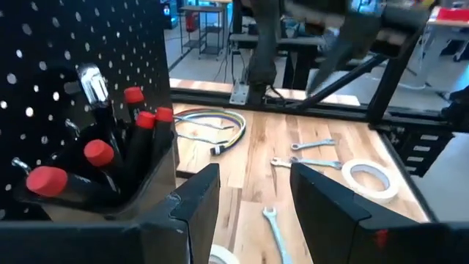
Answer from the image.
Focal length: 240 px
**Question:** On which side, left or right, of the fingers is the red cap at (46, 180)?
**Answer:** left

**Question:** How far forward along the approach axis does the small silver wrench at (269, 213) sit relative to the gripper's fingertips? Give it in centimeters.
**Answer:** 26.9

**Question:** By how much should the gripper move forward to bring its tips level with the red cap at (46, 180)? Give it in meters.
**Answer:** 0.006

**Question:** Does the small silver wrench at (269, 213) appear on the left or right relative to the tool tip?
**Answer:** right

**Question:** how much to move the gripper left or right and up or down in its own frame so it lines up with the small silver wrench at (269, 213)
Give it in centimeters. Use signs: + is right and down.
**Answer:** (5.0, 23.5)

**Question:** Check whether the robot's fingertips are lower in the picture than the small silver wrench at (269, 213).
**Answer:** no

